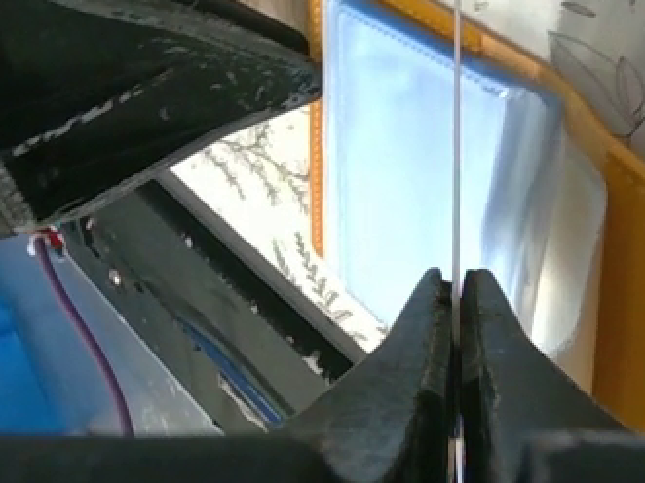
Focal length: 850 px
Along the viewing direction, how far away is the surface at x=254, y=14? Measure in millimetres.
218 mm.

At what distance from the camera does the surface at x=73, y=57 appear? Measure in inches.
7.9 in.

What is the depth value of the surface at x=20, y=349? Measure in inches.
32.2 in.

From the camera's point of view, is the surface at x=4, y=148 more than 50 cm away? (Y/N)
N.

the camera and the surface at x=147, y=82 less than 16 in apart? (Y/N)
Y.

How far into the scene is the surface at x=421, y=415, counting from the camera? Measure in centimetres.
8.5 cm.

